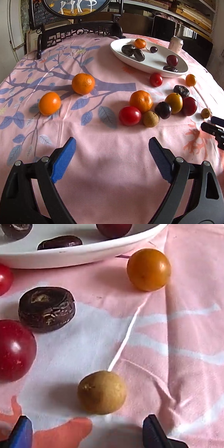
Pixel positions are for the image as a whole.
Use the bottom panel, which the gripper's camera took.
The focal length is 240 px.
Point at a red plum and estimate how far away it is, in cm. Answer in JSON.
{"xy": [6, 350], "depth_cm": 13.0}
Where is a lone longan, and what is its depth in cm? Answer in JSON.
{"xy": [101, 392], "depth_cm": 12.0}
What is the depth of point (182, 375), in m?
0.140
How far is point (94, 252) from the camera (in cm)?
17.9
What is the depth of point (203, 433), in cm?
11.7
